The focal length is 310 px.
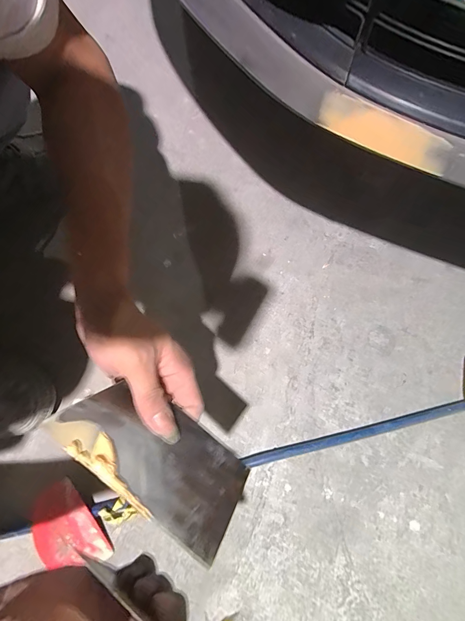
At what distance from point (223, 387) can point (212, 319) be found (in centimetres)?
10.0

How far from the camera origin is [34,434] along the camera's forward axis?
417mm

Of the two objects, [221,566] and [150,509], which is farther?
[221,566]

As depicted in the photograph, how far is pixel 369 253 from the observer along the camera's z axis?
1.651 feet

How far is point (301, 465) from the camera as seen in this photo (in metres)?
0.423

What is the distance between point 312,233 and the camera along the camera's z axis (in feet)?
1.675

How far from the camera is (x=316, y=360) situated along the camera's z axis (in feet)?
1.508

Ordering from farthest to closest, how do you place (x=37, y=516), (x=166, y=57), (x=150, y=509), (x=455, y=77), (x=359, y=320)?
(x=166, y=57), (x=359, y=320), (x=37, y=516), (x=455, y=77), (x=150, y=509)

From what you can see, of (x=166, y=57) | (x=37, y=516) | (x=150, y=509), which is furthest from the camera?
(x=166, y=57)

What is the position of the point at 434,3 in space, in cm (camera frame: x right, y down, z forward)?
(12.7, -19.3, 19.7)

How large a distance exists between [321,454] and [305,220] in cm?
35.5

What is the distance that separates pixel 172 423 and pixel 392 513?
1.178 feet

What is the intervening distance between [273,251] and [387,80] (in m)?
0.276

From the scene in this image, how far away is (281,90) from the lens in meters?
0.277

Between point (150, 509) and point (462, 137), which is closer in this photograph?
point (150, 509)

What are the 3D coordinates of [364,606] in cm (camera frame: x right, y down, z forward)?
(16.2, 36.4, 38.5)

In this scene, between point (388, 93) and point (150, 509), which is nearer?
point (150, 509)

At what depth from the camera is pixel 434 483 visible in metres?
0.424

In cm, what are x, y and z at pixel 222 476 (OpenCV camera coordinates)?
(-0.8, 12.9, 24.5)

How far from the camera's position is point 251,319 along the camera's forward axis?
0.474m

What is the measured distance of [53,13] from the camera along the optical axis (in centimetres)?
23.2

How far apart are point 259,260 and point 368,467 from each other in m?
0.335

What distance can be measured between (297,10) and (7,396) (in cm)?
50.8
